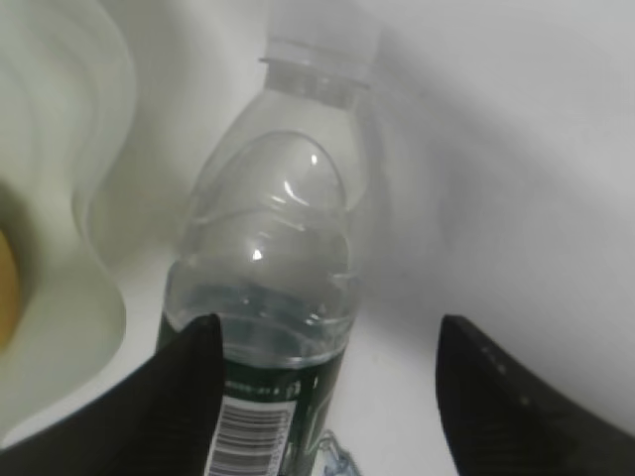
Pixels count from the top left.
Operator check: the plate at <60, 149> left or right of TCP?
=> Left
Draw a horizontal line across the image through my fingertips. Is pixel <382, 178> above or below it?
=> Above
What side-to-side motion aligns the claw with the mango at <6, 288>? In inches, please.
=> 4.3 inches left
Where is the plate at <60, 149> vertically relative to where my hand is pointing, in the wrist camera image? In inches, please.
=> 1.3 inches up
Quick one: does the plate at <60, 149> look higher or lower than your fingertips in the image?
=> Higher
